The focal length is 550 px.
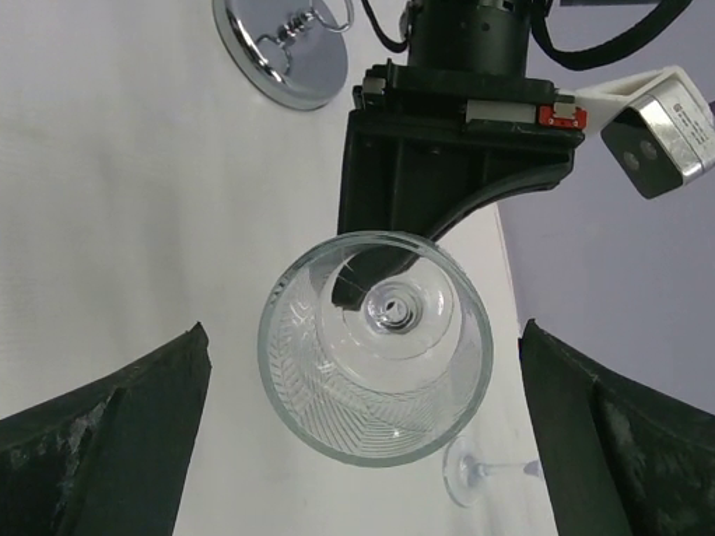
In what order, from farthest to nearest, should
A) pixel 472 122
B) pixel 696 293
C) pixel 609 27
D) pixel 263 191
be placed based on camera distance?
pixel 609 27
pixel 696 293
pixel 263 191
pixel 472 122

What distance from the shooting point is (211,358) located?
39.5 centimetres

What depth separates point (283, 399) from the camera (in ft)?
0.52

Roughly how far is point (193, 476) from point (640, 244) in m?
0.54

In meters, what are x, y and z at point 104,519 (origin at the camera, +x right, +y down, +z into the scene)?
(-0.043, 0.043, 0.095)

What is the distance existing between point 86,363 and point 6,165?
127 mm

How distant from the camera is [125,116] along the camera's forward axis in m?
0.40

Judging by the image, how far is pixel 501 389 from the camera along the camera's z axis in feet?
2.12

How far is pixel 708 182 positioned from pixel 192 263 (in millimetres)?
541

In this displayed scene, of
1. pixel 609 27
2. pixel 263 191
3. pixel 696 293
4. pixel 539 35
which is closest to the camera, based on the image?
pixel 539 35

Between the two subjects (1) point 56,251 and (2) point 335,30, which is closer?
(1) point 56,251

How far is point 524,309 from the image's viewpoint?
0.73 metres

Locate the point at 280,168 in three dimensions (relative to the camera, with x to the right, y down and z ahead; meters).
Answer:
(-0.068, -0.088, 0.491)

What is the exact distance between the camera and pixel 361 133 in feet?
0.77

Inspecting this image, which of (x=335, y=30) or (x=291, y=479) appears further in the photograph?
(x=335, y=30)

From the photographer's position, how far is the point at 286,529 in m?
0.40

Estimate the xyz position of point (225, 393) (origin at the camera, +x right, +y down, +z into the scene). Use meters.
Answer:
(-0.093, 0.089, 0.394)

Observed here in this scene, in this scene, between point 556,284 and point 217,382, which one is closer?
point 217,382

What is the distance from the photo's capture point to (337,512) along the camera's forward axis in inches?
17.09

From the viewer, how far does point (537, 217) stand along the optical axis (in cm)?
72.3

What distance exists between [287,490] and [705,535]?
0.38 metres

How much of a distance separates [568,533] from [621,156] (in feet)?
0.63

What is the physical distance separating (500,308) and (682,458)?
0.64 meters
